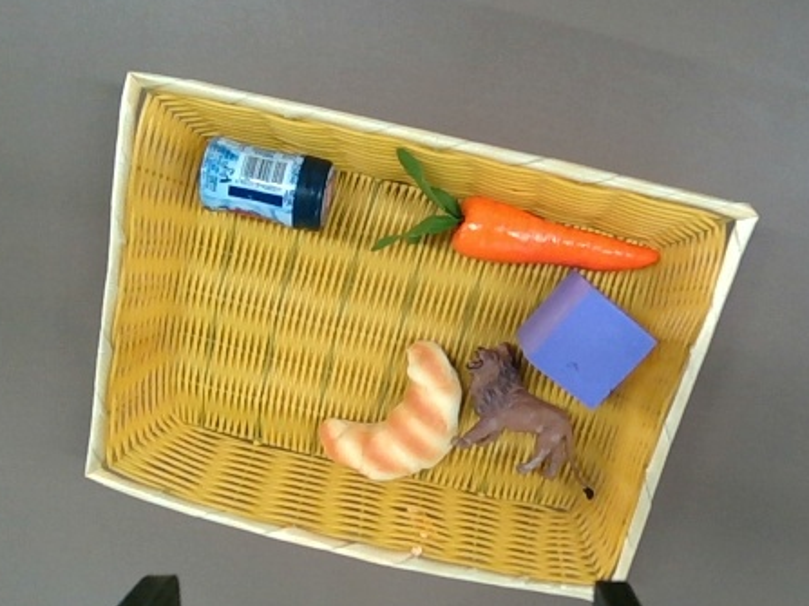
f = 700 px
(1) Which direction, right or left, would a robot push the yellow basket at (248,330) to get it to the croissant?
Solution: Right.
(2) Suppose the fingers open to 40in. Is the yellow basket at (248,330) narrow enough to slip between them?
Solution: Yes.
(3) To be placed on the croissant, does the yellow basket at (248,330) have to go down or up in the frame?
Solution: Down.
